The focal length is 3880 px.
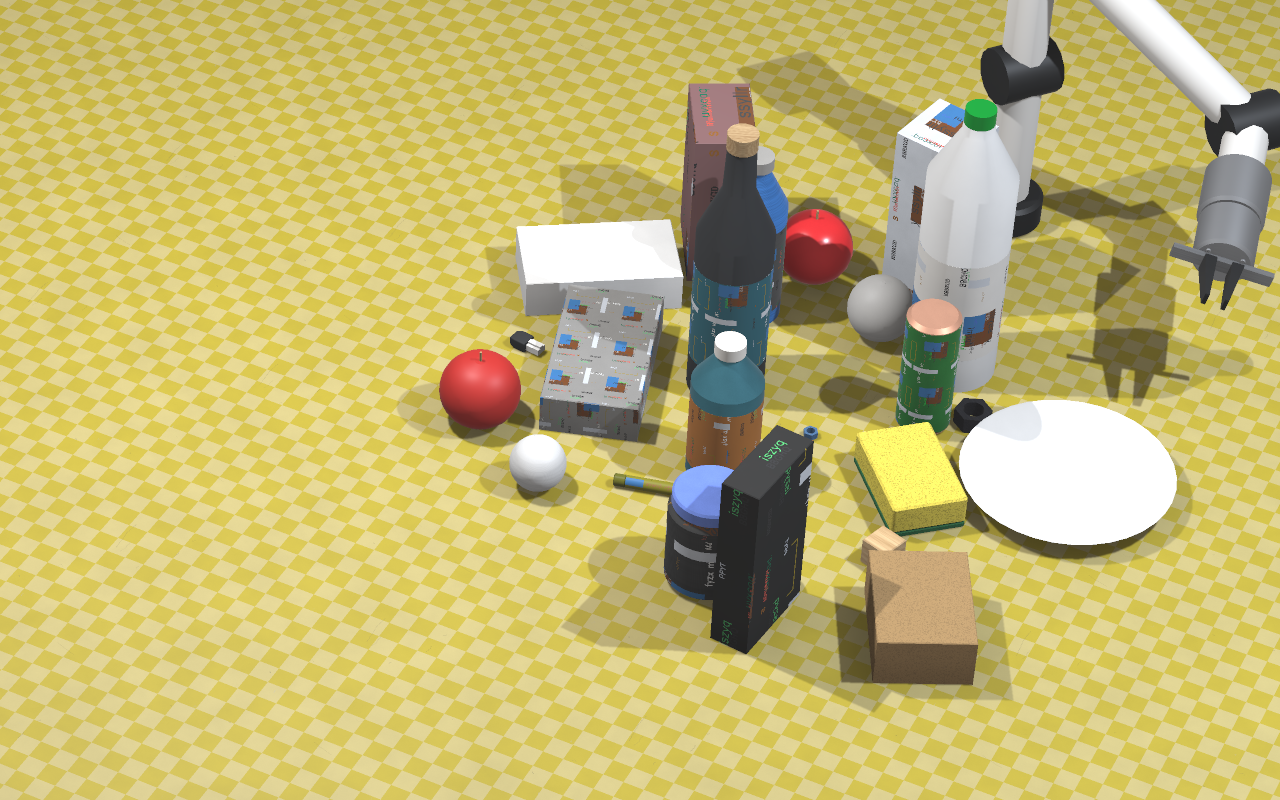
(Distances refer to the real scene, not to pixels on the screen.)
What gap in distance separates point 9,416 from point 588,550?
577mm

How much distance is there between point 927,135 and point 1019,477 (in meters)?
0.349

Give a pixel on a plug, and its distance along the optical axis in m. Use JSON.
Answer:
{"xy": [526, 343], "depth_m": 3.796}

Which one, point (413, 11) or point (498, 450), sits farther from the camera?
point (413, 11)

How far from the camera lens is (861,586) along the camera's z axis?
3.568 metres

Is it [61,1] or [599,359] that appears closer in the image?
[599,359]

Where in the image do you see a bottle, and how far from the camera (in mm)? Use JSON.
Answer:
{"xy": [724, 405], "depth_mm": 3590}

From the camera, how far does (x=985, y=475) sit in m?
3.675

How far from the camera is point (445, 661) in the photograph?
136.65 inches

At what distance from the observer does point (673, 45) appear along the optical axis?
420.3 cm

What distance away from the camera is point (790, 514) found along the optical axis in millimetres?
3453

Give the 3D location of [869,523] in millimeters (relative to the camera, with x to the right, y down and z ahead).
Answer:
(215, 116, 3634)

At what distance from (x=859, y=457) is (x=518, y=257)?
0.434 m

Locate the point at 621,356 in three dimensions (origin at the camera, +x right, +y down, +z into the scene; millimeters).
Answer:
(-18, -42, 3738)

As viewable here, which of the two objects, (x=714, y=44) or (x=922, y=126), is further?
(x=714, y=44)

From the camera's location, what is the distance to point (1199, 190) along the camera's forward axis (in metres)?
4.046

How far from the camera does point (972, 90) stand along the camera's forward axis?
4.163m

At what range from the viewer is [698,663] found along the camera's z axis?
348.3cm

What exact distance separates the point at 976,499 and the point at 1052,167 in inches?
22.02
